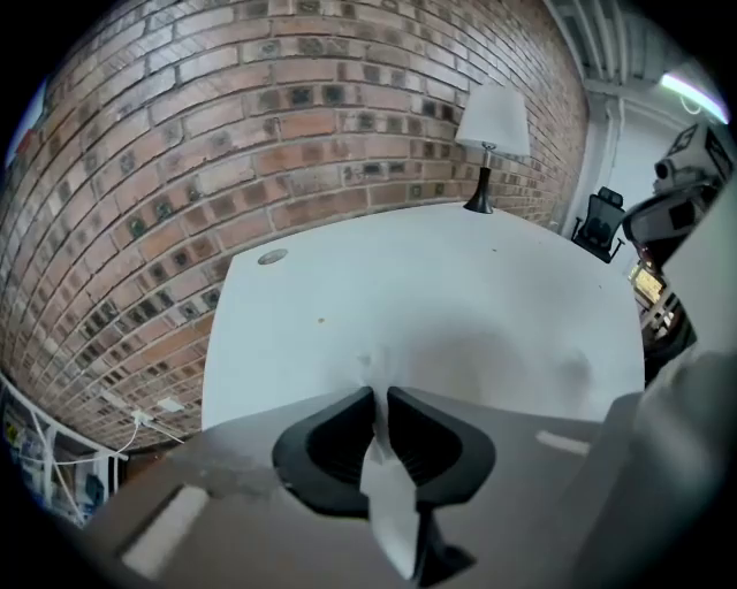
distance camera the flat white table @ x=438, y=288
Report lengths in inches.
7.9 inches.
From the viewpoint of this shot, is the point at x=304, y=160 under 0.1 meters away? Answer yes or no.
No.
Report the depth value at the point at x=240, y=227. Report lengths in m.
0.302 meters.
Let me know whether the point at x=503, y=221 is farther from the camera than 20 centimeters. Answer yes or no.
Yes.
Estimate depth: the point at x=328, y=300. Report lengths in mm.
196 millimeters.
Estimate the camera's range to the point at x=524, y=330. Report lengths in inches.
5.7 inches.
